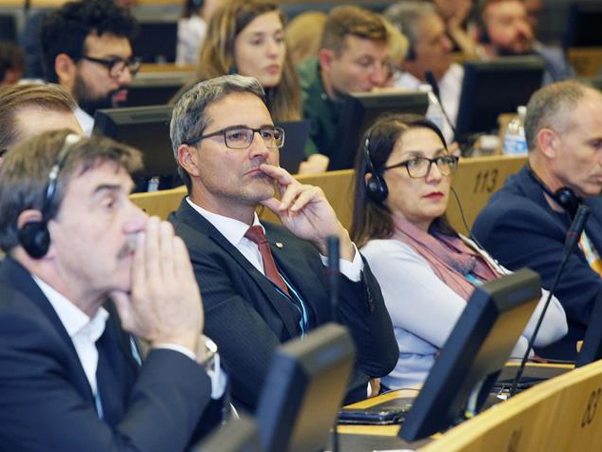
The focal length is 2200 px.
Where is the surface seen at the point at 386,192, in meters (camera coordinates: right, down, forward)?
(0.23, -0.09, 5.92)

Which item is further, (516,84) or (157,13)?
(157,13)

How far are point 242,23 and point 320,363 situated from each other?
6.02m

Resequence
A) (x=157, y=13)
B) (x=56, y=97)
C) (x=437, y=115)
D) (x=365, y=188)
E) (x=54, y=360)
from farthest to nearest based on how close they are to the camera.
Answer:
(x=157, y=13), (x=437, y=115), (x=365, y=188), (x=56, y=97), (x=54, y=360)

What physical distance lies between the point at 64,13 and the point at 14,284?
15.6ft

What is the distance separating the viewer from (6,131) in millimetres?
4800

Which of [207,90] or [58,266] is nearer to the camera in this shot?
[58,266]

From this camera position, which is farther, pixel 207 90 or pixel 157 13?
pixel 157 13

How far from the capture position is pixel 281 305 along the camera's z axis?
498 cm

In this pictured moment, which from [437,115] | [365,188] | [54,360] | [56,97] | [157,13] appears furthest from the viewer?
[157,13]

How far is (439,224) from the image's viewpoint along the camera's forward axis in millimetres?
6269

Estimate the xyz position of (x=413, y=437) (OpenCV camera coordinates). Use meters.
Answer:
(0.18, 0.33, 3.49)

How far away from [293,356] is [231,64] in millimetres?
6028

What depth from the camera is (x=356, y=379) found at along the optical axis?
16.5 feet

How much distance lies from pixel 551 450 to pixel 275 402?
1157 millimetres

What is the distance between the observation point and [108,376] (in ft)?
12.0

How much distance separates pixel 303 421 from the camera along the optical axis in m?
2.81

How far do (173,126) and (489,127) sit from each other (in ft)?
13.4

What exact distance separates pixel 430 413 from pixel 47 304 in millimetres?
638

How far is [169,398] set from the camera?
3467 millimetres

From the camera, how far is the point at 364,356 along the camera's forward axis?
5.15m

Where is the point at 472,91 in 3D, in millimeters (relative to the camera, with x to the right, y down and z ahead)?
(702, -550, 9044)

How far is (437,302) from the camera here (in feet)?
18.4
